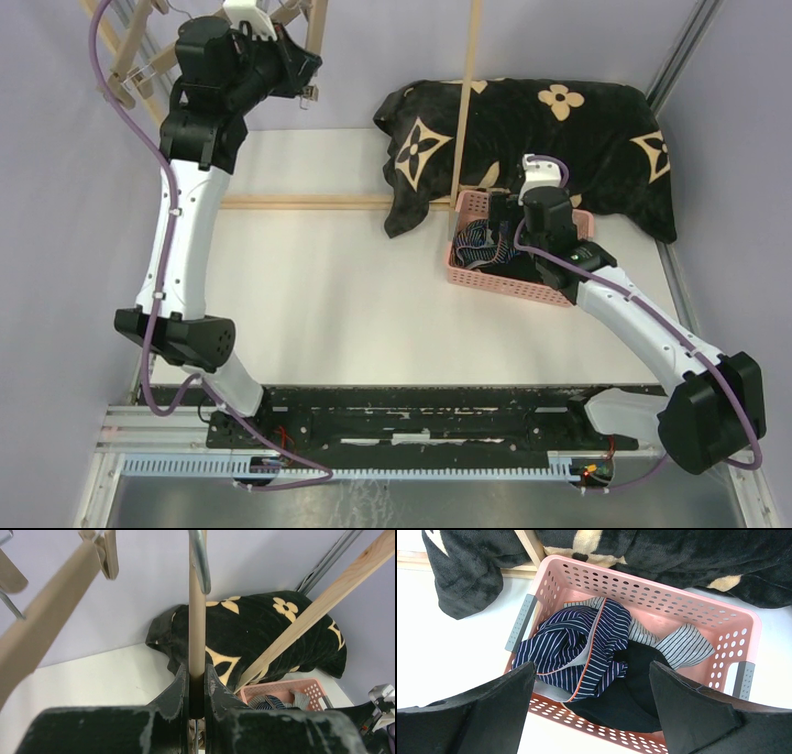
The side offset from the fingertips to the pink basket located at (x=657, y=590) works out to 9 cm to the right.
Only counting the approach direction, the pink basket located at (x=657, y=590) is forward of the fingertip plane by 14 cm.
